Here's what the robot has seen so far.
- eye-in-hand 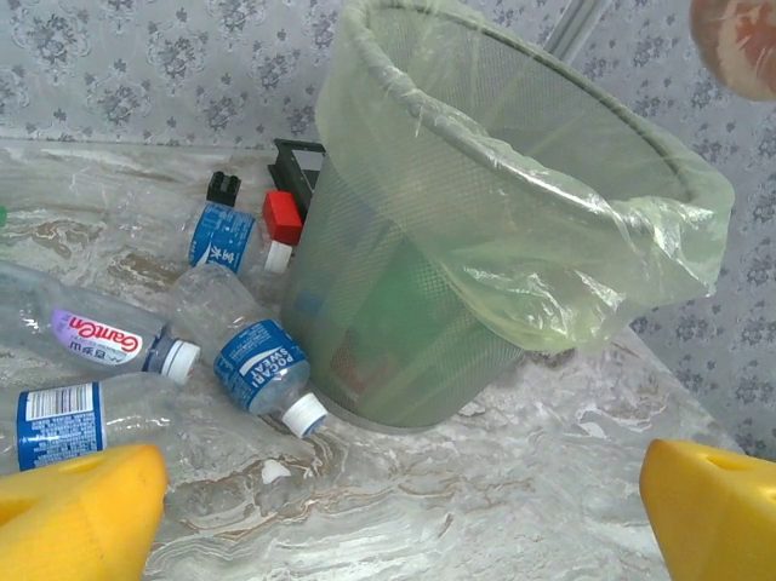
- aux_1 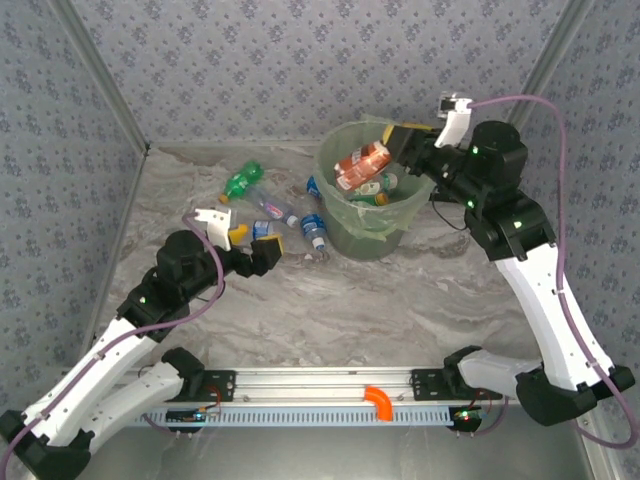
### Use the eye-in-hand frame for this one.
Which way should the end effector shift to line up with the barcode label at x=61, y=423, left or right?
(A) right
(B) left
(B)

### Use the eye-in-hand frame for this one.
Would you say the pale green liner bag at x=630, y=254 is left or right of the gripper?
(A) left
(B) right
(B)

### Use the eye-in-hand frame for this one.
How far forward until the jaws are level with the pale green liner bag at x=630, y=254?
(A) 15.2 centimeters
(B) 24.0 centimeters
(A)

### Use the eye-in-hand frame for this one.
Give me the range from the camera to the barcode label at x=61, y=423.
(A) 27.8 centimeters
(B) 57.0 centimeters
(A)

